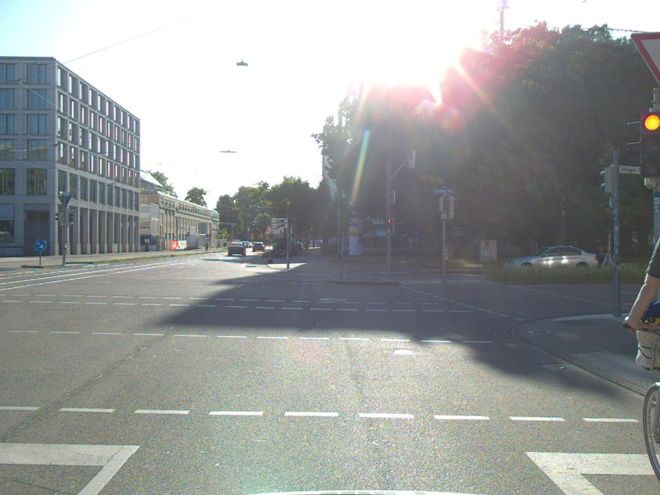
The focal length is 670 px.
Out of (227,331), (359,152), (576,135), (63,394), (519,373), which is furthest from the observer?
(359,152)

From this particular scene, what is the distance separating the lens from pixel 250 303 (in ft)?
56.6

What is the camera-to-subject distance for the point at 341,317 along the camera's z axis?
14.5 metres

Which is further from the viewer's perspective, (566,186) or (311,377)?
(566,186)

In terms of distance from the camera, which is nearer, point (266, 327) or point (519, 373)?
point (519, 373)

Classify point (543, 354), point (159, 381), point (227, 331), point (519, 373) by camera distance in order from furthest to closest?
point (227, 331) → point (543, 354) → point (519, 373) → point (159, 381)

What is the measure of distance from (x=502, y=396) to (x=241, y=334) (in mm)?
5477

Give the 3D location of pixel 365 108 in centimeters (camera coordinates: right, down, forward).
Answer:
(274, -1026, 5160)

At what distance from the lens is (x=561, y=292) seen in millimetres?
21060

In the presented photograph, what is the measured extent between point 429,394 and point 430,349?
323cm

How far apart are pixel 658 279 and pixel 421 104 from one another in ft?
136

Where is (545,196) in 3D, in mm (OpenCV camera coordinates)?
(16336, -3654, 50387)

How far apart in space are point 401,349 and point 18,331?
6.47 metres

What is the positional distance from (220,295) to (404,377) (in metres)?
11.9

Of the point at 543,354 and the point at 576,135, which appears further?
the point at 576,135

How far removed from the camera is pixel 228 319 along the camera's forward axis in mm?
13816

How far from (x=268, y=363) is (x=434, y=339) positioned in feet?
12.2

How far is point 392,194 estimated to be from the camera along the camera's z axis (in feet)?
137

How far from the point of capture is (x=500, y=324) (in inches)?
539

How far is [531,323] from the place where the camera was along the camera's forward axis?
1380 cm

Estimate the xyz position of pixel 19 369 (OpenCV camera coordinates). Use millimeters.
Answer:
(-3734, 1400, 8058)

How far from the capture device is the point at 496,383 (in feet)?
25.8

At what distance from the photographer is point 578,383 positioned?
790 centimetres
